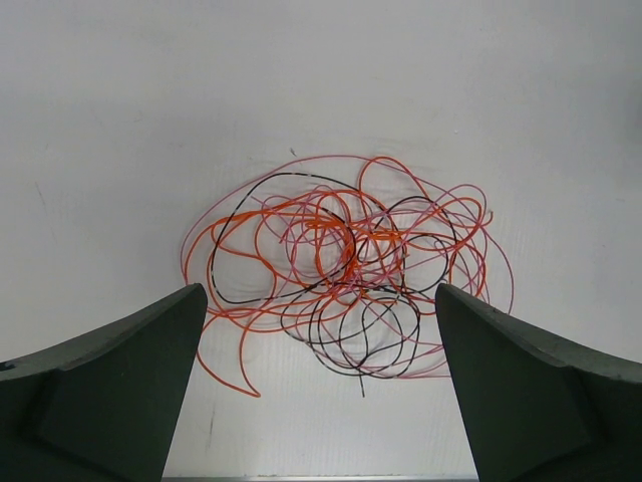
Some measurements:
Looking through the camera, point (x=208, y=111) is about 29 centimetres away.
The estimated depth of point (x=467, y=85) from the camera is 32 centimetres.
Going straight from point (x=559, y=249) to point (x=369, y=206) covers 18 centimetres.
